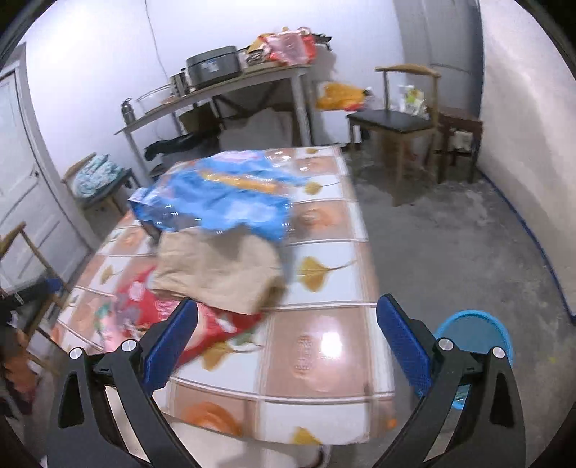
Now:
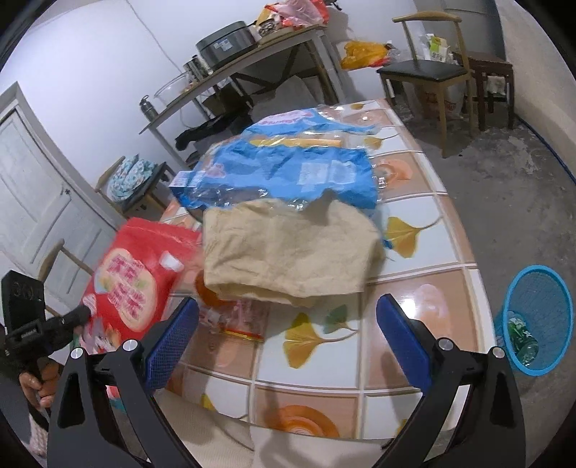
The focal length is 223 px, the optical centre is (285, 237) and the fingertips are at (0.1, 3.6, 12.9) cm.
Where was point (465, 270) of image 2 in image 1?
[364, 308]
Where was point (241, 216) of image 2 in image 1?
[182, 240]
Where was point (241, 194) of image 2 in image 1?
[183, 219]
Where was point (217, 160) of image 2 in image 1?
[171, 183]
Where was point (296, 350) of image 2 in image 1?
[212, 356]
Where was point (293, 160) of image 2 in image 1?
[228, 197]
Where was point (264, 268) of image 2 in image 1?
[191, 281]
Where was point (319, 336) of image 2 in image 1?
[231, 347]
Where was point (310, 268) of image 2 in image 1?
[223, 286]
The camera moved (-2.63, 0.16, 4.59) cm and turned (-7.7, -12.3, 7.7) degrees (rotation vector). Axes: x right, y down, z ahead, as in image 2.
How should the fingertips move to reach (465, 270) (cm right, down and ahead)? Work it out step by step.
Same point in image 1: (364, 308)
Lens distortion: too large to triangulate
Estimated depth ≈ 14.8 cm
Right of the camera ≈ 16.0 cm
Down from the camera ≈ 2.9 cm
From the fingertips = (right, down, depth) − fingertips = (16.0, 2.9, 14.8) − (0.1, 3.6, 12.9) = (15.9, -0.7, 1.9) cm
Between the fingers? no
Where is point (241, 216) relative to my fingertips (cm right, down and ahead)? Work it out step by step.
Same point in image 1: (182, 240)
Lens distortion: small
With the camera's turn undone = (182, 240) rotated by (7.7, 12.3, -7.7) degrees = (235, 221)
Parallax in x = 235 − 241 = -6 px, too small to triangulate
Estimated depth ≈ 22.7 cm
Right of the camera = (x − centre x) × depth / focal length = (241 − 285) × 22.7 / 223 = -4.5 cm
Down from the camera = (y − centre y) × depth / focal length = (216 − 237) × 22.7 / 223 = -2.1 cm
From the fingertips = (right, down, depth) − fingertips = (-4.5, -2.1, 22.7) − (0.1, 3.6, 12.9) = (-4.6, -5.7, 9.8) cm
Between the fingers? no
